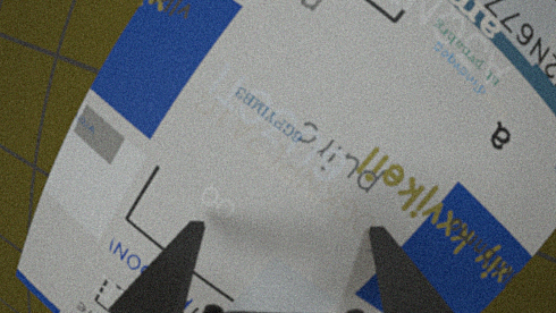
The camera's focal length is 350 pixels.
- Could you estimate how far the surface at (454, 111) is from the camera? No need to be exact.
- In camera coordinates, the surface at (454, 111) has a depth of 123 mm.
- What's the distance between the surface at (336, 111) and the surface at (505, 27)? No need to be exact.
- As the crow flies, the surface at (336, 111) to the surface at (505, 27) is 81 mm.
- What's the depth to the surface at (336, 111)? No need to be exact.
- The distance from the camera to the surface at (336, 111) is 128 mm.
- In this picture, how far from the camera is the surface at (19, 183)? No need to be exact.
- In this image, the depth of the surface at (19, 183) is roughly 151 mm.
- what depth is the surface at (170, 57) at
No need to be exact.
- Looking through the camera, the surface at (170, 57) is about 130 mm away.
